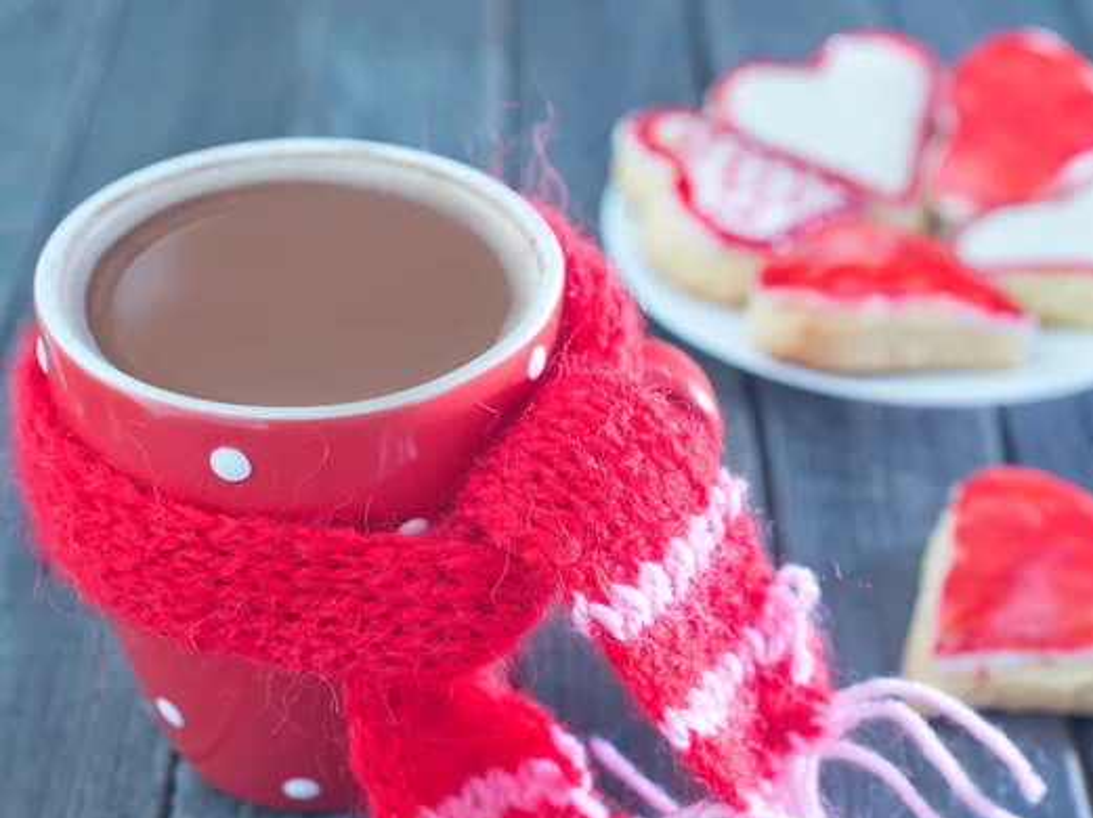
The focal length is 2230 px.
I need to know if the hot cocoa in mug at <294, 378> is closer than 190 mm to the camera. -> No.
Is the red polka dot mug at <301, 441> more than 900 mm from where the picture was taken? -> No.
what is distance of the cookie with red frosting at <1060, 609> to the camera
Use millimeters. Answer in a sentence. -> Along the camera's viewing axis, the cookie with red frosting at <1060, 609> is 478 mm out.
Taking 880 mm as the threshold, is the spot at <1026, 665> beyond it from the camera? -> No.
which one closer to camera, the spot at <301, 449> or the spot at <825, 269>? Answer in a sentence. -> From the camera's viewpoint, the closer of the spot at <301, 449> and the spot at <825, 269> is the spot at <301, 449>.
